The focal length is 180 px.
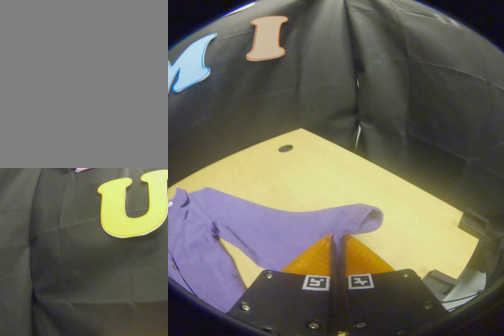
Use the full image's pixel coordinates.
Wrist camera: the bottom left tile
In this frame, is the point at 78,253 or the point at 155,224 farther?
the point at 78,253

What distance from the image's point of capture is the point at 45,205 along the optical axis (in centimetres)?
106.4

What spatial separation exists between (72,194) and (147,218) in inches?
19.35

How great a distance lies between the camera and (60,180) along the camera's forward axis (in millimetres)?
1063

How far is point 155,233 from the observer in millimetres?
639

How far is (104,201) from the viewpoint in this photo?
81.5 cm

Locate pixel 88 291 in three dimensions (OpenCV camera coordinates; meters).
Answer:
(0.015, 0.200, 0.795)

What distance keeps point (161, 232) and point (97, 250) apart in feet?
0.964

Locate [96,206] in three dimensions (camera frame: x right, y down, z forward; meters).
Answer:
(0.042, -0.248, 0.835)

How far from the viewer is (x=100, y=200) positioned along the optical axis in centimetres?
83.2

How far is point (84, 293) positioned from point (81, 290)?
21 mm

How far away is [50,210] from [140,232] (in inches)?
23.35

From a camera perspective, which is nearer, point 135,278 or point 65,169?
point 135,278

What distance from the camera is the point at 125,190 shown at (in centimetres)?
76.8

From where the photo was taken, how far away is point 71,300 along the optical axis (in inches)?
33.79

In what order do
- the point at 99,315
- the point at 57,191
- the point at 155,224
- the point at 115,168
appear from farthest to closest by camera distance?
1. the point at 57,191
2. the point at 115,168
3. the point at 99,315
4. the point at 155,224

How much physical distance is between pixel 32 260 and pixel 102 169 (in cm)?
68.6

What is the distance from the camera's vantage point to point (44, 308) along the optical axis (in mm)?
988

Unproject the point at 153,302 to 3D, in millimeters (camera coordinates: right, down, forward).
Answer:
(263, 224, 610)

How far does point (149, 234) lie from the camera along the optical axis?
652 millimetres

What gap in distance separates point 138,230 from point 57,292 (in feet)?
1.797

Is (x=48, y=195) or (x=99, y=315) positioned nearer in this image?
(x=99, y=315)

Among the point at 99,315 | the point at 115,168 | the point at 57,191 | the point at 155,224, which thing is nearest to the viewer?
the point at 155,224
